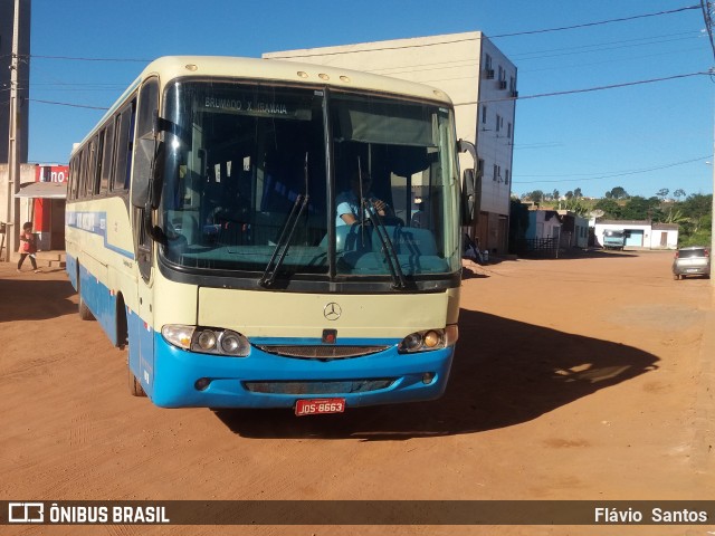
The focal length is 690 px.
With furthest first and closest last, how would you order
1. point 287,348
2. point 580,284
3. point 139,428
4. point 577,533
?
point 580,284 > point 139,428 > point 287,348 > point 577,533

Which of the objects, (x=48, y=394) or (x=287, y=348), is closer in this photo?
(x=287, y=348)

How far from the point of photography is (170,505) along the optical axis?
4.80 meters

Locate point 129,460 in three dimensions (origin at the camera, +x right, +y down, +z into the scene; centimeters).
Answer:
(-185, 156, 562)

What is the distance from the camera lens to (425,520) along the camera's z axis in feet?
15.4

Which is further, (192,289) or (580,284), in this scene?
(580,284)

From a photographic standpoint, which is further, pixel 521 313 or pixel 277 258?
pixel 521 313

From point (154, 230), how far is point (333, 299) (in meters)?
1.44

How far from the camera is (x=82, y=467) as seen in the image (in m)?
5.45

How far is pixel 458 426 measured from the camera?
6906 millimetres

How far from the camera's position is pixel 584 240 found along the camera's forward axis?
7794 centimetres

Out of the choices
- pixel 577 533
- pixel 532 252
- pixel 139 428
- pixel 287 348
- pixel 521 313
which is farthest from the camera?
pixel 532 252

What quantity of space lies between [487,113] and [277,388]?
126ft

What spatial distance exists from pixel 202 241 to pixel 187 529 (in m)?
2.02

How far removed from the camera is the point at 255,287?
519 cm

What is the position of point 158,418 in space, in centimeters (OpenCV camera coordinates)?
(-194, 146, 675)

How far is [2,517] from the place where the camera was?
4559mm

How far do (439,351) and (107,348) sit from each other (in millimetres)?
5951

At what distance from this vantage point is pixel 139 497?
16.1 feet

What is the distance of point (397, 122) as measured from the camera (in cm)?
586

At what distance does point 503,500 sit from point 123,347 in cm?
452

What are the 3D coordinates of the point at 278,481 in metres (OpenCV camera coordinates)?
(-0.60, 1.63, 5.28)

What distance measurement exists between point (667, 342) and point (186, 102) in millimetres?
10141
